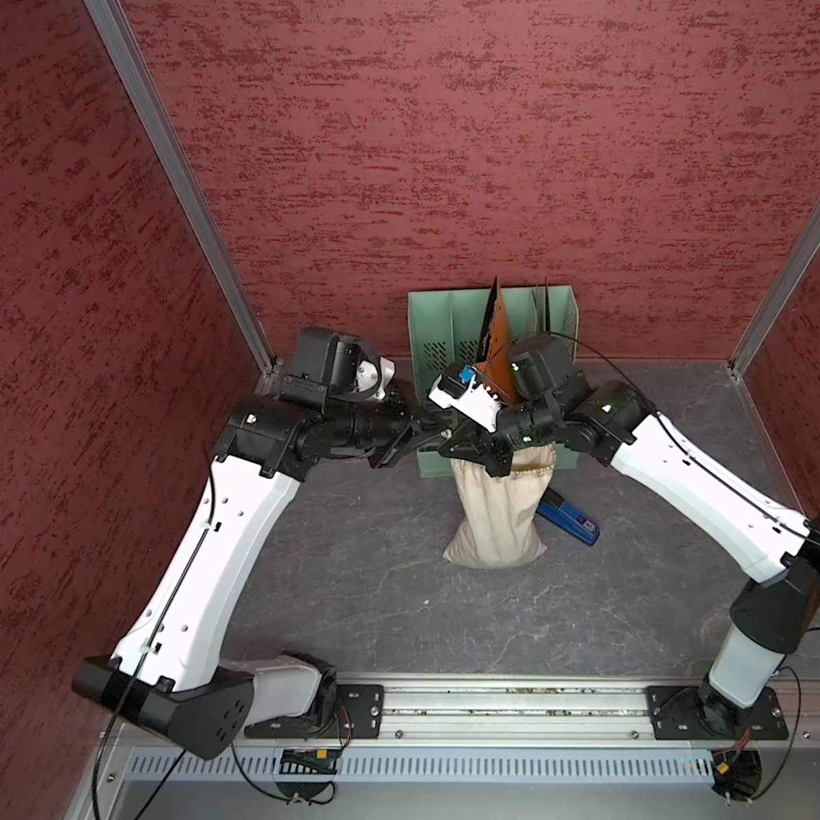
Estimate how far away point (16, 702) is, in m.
0.601
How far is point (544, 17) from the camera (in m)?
0.723
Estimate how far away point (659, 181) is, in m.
0.912
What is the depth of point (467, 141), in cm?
85.8
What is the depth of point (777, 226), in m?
0.992
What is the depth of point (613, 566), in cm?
90.9
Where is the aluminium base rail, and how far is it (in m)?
(436, 730), 0.744 m
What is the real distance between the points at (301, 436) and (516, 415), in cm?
26.5
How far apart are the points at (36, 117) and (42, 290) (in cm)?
21.5
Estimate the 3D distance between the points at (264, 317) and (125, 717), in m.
0.916
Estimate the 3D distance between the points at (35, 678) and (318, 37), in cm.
95.9
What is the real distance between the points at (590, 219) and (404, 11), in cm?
46.5
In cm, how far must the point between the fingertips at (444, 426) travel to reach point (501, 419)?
8.8
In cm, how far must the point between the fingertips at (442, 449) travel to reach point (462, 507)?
10.8
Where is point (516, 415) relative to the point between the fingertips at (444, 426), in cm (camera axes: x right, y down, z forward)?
9.3, -1.6, -5.5
